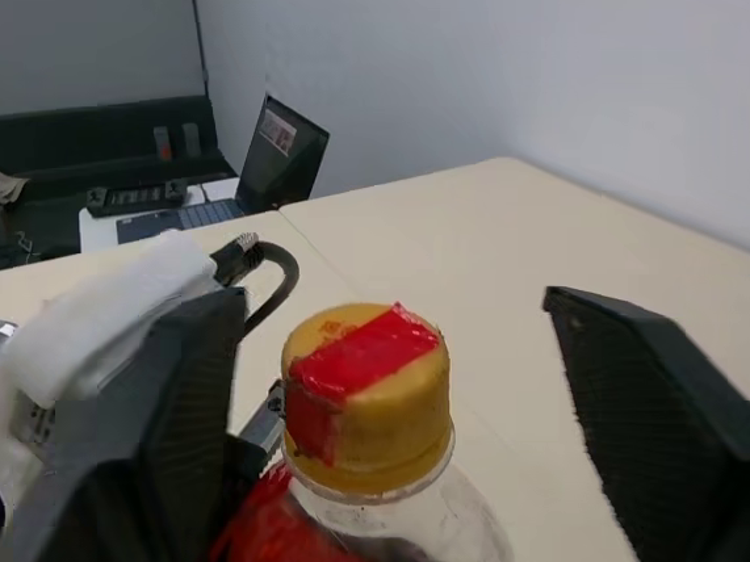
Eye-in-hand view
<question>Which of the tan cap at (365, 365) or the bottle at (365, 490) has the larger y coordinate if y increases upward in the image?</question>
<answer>the tan cap</answer>
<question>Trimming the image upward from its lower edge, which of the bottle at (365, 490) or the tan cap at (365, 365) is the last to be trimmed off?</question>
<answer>the tan cap</answer>
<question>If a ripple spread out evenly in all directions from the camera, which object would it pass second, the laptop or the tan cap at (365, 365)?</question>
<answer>the laptop</answer>
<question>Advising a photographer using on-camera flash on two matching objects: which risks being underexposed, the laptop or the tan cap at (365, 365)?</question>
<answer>the laptop</answer>
